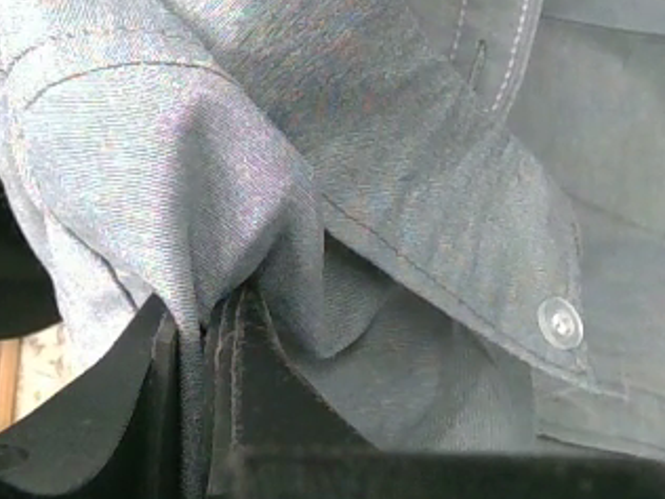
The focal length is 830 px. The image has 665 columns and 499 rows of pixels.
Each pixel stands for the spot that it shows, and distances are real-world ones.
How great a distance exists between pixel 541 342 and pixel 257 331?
0.087m

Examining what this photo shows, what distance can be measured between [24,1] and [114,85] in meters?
0.024

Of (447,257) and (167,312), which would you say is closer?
(167,312)

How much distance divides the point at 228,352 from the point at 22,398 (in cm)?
59.4

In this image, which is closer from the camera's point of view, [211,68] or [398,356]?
[211,68]

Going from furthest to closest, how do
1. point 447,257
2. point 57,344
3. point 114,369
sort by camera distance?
1. point 57,344
2. point 447,257
3. point 114,369

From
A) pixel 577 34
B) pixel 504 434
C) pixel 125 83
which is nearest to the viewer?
pixel 125 83

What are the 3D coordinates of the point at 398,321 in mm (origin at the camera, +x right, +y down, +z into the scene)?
(14, 15, 180)

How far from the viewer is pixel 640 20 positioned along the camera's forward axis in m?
0.431

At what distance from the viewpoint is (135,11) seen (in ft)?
0.410

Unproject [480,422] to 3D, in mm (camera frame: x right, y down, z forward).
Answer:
(34, 40, 200)

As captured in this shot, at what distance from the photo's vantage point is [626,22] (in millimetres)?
430

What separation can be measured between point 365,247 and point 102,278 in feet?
0.163

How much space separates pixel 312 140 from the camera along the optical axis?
5.73 inches

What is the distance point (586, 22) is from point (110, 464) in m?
0.409

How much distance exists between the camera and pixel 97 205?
121 millimetres

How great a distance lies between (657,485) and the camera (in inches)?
1.37

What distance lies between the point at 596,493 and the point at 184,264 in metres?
0.091

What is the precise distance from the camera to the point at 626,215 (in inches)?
17.40

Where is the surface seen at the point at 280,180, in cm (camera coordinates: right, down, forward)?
(-0.8, -1.1, 12.5)

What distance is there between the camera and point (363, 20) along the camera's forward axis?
14.2cm

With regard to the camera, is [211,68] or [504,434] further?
[504,434]

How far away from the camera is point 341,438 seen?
81 mm
